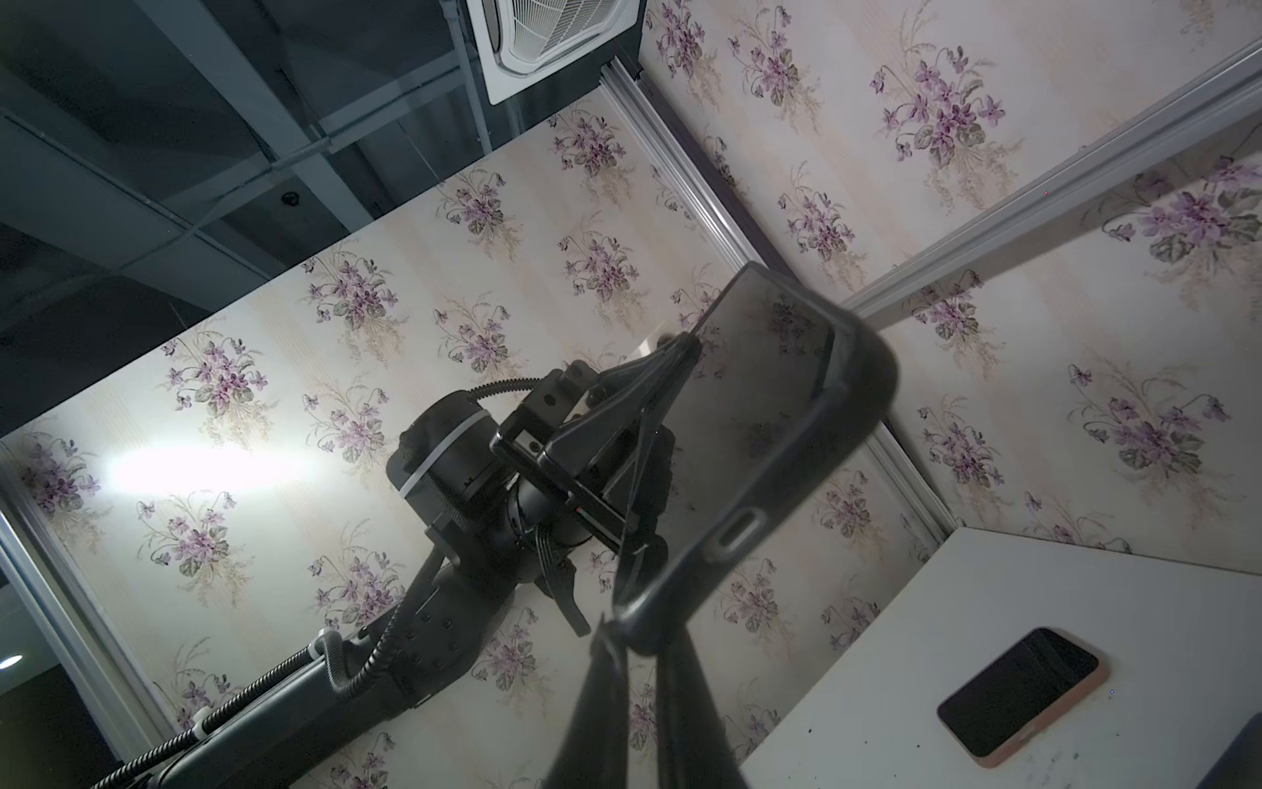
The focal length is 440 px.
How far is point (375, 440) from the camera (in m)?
0.659
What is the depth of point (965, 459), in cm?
67.1
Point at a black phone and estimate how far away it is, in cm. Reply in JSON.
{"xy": [1040, 678], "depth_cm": 43.8}
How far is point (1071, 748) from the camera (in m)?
0.386
